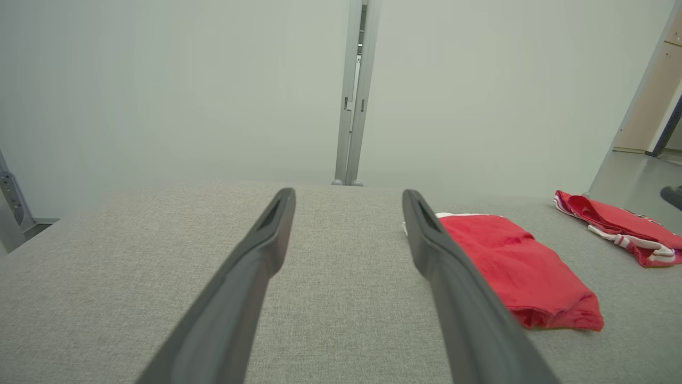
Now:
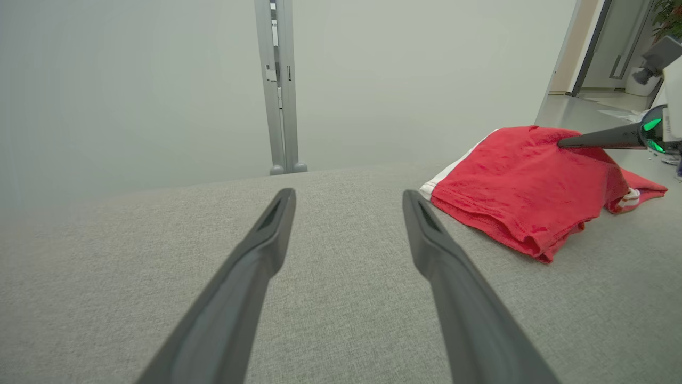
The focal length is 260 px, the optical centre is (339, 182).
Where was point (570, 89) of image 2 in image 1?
[651, 149]
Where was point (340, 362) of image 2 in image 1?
[386, 310]
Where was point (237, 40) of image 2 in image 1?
[326, 75]
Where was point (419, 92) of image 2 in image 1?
[476, 133]
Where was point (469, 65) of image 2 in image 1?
[529, 114]
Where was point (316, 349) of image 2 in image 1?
[370, 298]
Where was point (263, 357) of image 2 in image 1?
[335, 295]
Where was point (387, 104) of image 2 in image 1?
[444, 140]
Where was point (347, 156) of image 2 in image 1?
[399, 181]
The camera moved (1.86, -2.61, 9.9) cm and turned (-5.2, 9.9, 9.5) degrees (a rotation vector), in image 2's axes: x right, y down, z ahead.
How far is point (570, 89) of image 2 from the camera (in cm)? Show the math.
In image 1: (651, 149)
Lens distortion: too large to triangulate
Estimated depth ~ 327.1 cm
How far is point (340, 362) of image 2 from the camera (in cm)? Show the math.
In image 1: (386, 310)
Lens distortion: small
Without the rotation = (386, 310) rotated by (5.2, -9.9, -9.5) degrees = (357, 274)
Parallax in y = 274 - 362 = -88 px
Pixels from centre = 274 - 182 = 92 px
Depth = (focal length * move down - pixels from centre * move ahead) / parallax = (260 * (-2.61) - 92 * 9.9) / (-88) = (-678.6 - 910.8) / (-88) = -1589.4 / (-88) = 18.1 cm
